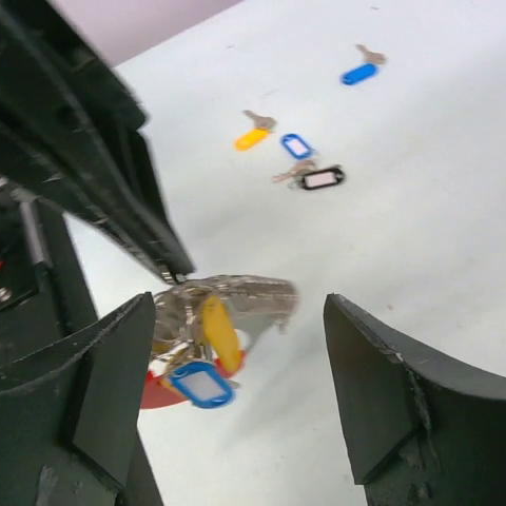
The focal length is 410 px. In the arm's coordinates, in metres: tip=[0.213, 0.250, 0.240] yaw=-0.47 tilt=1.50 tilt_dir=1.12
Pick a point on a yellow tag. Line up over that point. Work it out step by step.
Yellow tag: at (219, 331)
Where the gripper would land: (300, 432)
Error right in the image ≈ -0.022 m
Error up in the image ≈ 0.014 m
Image right, in the arm's axes = (cos(yaw), sin(yaw)) = (cos(-0.47), sin(-0.47)) = (0.892, -0.453)
Image up, in the arm's axes = (-sin(yaw), cos(yaw)) = (0.453, 0.892)
Move = error right × image right + error up × image up = -0.022 × (0.892, -0.453) + 0.014 × (0.453, 0.892) = (-0.013, 0.022) m
New position = tip + move = (0.213, 0.250) + (-0.013, 0.022) = (0.200, 0.272) m
Length of the move = √((-0.013)² + 0.022²) = 0.026 m
Lined up already (within 0.02 m)? 0.026 ≥ 0.02, so no
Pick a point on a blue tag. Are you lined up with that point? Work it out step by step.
Blue tag: at (198, 380)
Where the gripper would land: (300, 432)
Error right in the image ≈ -0.035 m
Error up in the image ≈ -0.006 m, after correcting for the viewing angle (in raw pixels, the point is above the landing spot)
Image right, in the arm's axes = (cos(yaw), sin(yaw)) = (cos(-0.47), sin(-0.47)) = (0.892, -0.453)
Image up, in the arm's axes = (-sin(yaw), cos(yaw)) = (0.453, 0.892)
Move = error right × image right + error up × image up = -0.035 × (0.892, -0.453) + (-0.006) × (0.453, 0.892) = (-0.034, 0.011) m
New position = tip + move = (0.213, 0.250) + (-0.034, 0.011) = (0.179, 0.261) m
Length of the move = √((-0.034)² + 0.011²) = 0.036 m
Lined up (within 0.02 m)? 0.036 ≥ 0.02, so no
